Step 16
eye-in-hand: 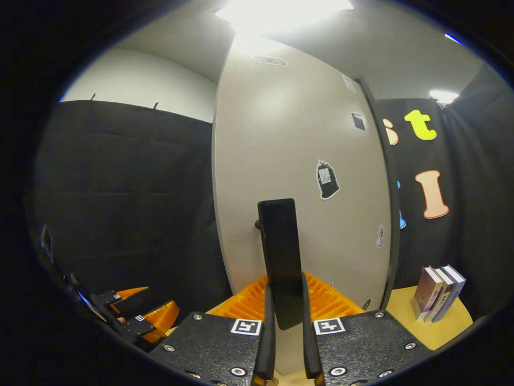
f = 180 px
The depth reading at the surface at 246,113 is 131 mm.
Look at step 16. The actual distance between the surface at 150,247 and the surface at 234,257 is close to 486 mm.
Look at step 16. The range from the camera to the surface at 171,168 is 521 mm.
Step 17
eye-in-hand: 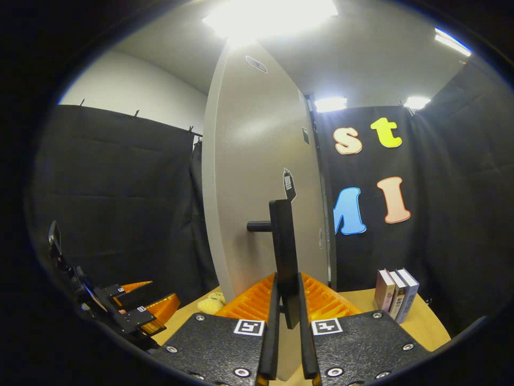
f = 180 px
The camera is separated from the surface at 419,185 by 625 mm.
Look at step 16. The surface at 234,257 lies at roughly 114 mm from the camera.
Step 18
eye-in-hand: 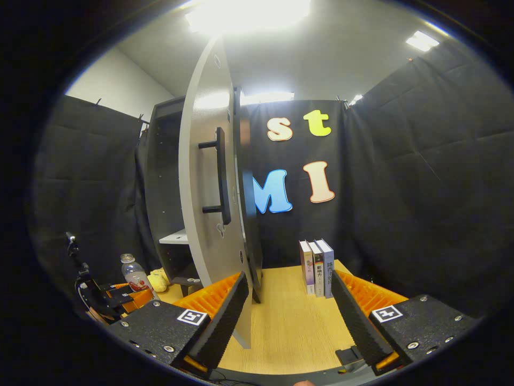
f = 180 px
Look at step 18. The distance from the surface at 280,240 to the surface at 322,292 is 532 mm.
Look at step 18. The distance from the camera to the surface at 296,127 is 1041 mm.
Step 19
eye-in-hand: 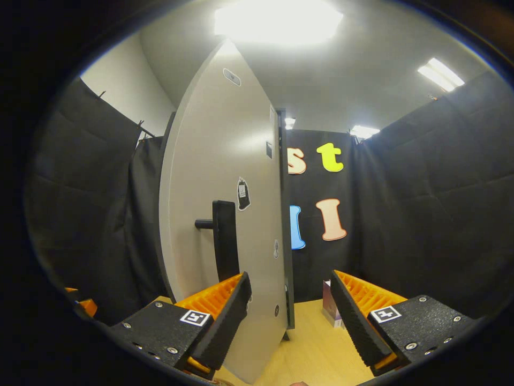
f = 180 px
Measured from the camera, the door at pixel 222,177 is 182 mm away.
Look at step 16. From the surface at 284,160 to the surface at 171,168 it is 496 mm.
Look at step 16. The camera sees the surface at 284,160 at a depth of 141 mm.
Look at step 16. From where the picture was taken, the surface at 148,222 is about 457 mm away.
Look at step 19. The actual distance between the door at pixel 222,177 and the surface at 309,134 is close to 1117 mm.
